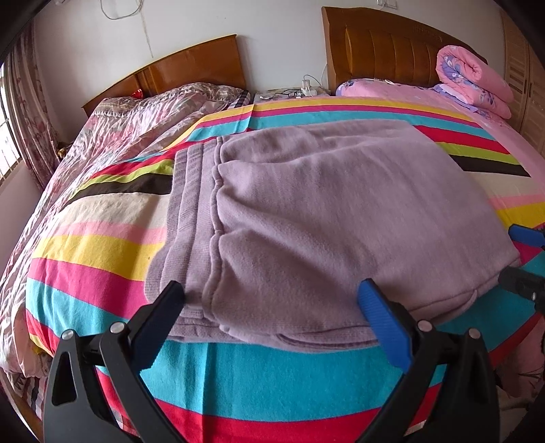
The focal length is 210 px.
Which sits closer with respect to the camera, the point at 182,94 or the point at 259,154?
the point at 259,154

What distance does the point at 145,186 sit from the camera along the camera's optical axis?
0.27 meters

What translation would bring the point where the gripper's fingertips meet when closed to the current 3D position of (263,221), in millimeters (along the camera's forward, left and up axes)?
(4, 5, 37)

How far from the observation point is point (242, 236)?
0.13 metres

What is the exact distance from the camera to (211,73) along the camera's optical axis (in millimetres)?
1168

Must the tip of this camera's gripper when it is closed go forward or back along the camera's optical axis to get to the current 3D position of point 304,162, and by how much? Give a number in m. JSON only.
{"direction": "forward", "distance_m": 0.031}

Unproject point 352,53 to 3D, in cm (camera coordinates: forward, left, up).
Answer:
(95.9, -52.8, 112.1)

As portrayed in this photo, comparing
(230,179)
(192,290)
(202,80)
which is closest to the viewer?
(192,290)

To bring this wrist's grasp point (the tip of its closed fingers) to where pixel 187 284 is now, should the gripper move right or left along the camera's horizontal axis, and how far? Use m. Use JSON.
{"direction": "left", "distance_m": 0.047}

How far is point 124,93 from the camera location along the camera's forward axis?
1.13 m

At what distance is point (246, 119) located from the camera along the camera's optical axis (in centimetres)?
39.3

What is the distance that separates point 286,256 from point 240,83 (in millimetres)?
1557

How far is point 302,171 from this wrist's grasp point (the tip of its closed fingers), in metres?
0.08

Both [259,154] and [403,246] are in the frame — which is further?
[259,154]

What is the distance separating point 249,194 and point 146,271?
0.455 feet

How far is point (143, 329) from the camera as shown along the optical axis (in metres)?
0.07

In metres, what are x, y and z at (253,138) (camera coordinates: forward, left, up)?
(0.201, 0.019, 0.087)

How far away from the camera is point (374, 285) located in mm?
95

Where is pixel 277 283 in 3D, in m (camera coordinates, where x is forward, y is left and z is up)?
(0.106, -0.003, -0.030)

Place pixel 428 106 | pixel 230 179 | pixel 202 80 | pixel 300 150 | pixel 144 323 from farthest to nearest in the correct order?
pixel 202 80 > pixel 428 106 > pixel 300 150 > pixel 230 179 > pixel 144 323

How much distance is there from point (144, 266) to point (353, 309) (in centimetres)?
20.0

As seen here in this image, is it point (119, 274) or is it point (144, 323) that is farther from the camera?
point (119, 274)

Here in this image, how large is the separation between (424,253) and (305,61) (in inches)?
62.47

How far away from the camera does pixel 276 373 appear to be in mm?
117

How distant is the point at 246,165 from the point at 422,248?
146mm

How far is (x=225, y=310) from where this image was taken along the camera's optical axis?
0.10m

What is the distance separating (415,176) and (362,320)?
0.14 metres
